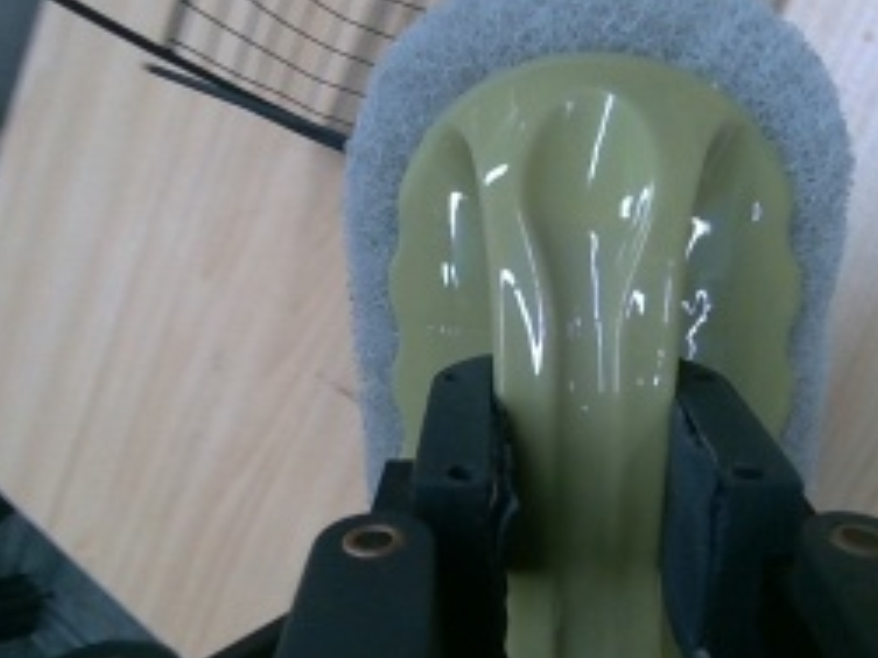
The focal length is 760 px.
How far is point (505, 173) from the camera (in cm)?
8.9
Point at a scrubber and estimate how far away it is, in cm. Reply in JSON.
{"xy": [603, 155], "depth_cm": 8.7}
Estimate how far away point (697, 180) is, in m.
0.087
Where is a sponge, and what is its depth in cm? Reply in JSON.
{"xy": [662, 19], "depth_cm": 9.6}
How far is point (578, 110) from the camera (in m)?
0.087
